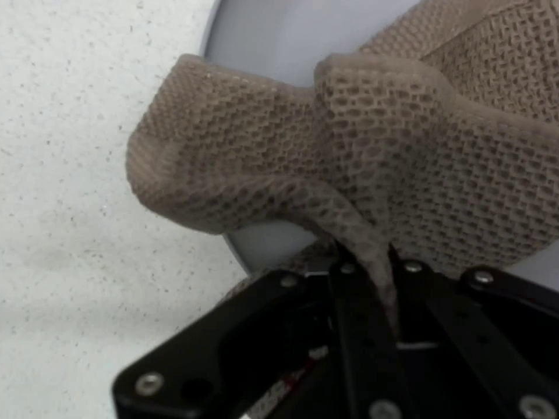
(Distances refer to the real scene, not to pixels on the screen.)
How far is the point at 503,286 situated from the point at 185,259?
191mm

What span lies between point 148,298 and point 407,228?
0.590ft

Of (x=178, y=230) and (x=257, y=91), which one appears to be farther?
(x=178, y=230)

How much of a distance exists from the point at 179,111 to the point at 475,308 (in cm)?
12.7

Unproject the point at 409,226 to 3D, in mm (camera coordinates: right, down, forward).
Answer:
(54, 7, 178)

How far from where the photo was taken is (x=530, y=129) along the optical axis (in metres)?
0.160

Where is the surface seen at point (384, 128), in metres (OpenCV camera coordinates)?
(0.036, -0.028, 0.146)

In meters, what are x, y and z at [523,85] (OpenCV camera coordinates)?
(0.099, -0.050, 0.174)

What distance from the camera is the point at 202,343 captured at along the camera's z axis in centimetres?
9.6

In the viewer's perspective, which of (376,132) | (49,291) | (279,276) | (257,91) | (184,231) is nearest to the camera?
(279,276)

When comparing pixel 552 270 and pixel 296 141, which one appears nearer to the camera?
pixel 296 141

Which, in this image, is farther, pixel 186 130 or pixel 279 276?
pixel 186 130

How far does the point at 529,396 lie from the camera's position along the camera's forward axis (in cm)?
7.2

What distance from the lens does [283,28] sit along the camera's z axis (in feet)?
0.669

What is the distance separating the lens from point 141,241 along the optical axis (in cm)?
26.6

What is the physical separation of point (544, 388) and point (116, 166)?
23.6 centimetres

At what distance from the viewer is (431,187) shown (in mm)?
171

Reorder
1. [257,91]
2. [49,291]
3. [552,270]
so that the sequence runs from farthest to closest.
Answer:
[49,291] > [552,270] > [257,91]

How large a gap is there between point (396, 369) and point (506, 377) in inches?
0.74

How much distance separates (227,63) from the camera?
211mm

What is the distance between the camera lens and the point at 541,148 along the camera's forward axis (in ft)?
0.529

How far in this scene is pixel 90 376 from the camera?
314mm

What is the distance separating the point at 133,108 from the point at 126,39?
0.118ft
